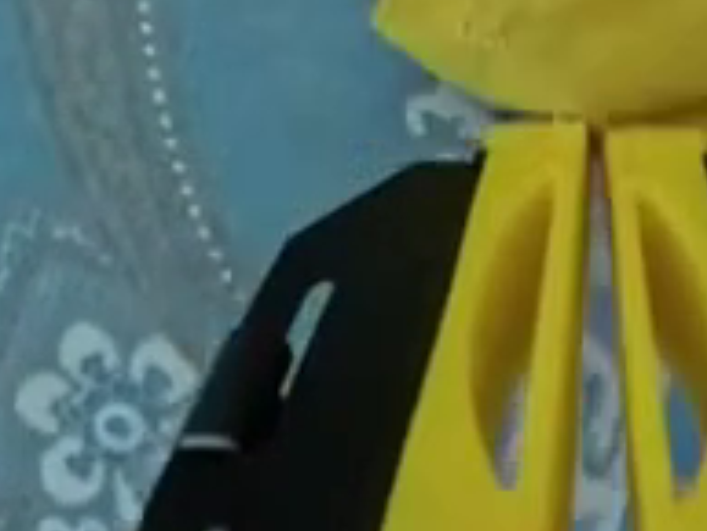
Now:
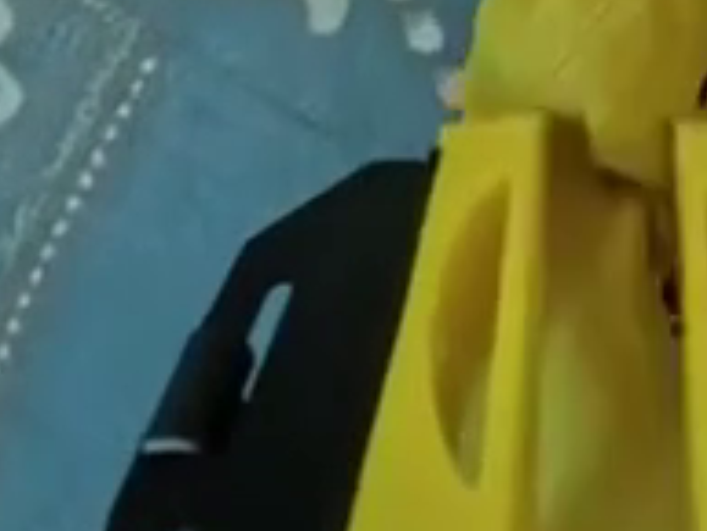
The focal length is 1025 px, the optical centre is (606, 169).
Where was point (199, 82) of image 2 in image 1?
out of view
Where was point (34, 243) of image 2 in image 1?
out of view
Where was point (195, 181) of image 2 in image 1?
out of view
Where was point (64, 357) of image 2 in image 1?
out of view
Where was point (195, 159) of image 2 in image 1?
out of view
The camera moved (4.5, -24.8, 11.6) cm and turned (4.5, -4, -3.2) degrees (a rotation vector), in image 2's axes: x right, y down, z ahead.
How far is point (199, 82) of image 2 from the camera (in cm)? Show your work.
Match in image 1: out of view, so can't triangulate
Estimated depth ≈ 24.3 cm
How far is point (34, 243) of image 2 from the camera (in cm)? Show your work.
Match in image 1: out of view, so can't triangulate
Estimated depth ≈ 22.1 cm
